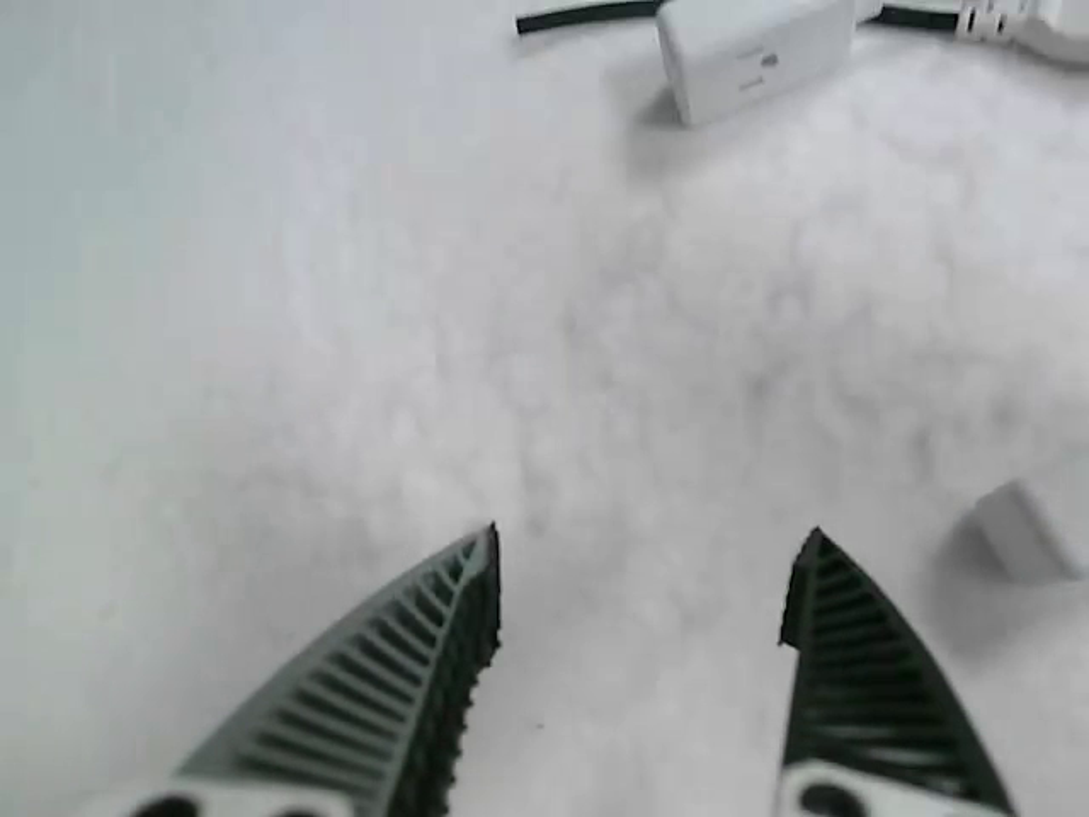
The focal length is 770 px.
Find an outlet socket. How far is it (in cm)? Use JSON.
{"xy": [749, 50], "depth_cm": 18.1}
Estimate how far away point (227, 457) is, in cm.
20.2
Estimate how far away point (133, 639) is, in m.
0.20
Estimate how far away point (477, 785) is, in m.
0.17
